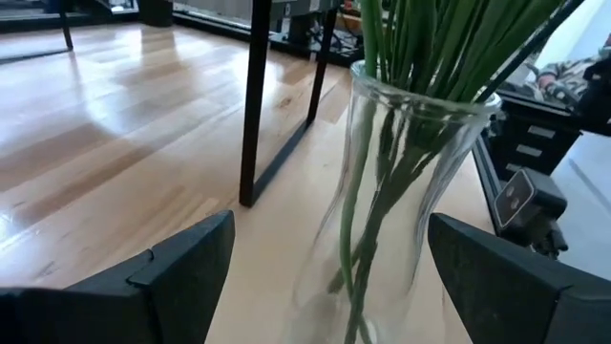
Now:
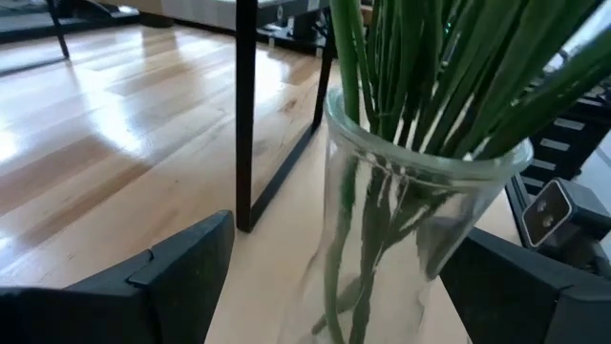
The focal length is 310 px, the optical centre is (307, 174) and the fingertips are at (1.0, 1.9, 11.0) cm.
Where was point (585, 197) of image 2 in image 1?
[545, 183]
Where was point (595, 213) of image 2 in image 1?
[552, 196]
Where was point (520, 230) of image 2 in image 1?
[492, 213]
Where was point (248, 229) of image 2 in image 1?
[250, 204]
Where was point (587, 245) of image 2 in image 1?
[545, 221]
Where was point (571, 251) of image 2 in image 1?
[532, 228]
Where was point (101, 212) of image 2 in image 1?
[106, 190]
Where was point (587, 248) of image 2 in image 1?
[545, 224]
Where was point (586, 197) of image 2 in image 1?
[546, 183]
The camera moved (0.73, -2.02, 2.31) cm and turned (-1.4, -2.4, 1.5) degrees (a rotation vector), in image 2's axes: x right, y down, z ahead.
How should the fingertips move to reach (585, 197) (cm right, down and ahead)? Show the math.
In image 1: (545, 183)
Lens distortion: small
Corrected for the turn = (545, 183) rotated by (1.4, 2.4, -1.5) degrees = (566, 169)
Disparity in y = 169 − 197 = -28 px
Pixels from centre = 169 − 174 = -5 px
Depth = (focal length × move down − pixels from centre × move ahead) ÷ disparity = (310 × (-2.02) − (-5) × 2.31) ÷ (-28) = (-626.2 − (-11.55)) ÷ (-28) = -614.65 ÷ (-28) = 22.0 cm
Right of the camera ≈ 20.0 cm
Down from the camera ≈ 1.6 cm
Offset = (right, down, depth) − fingertips = (20.0, 1.6, 22.0) − (1.0, 1.9, 11.0) = (19.0, -0.3, 11.0) cm
Between the fingers? no
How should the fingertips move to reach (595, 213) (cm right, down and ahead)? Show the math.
In image 1: (552, 196)
Lens distortion: small
Corrected for the turn = (552, 196) rotated by (1.4, 2.4, -1.5) degrees = (574, 182)
Disparity in y = 182 − 213 = -31 px
Pixels from centre = 182 − 174 = 8 px
Depth = (focal length × move down − pixels from centre × move ahead) ÷ disparity = (310 × (-2.02) − 8 × 2.31) ÷ (-31) = (-626.2 − 18.48) ÷ (-31) = -644.68 ÷ (-31) = 20.8 cm
Right of the camera ≈ 19.5 cm
Down from the camera ≈ 2.7 cm
Offset = (right, down, depth) − fingertips = (19.5, 2.7, 20.8) − (1.0, 1.9, 11.0) = (18.5, 0.8, 9.8) cm
Between the fingers? no
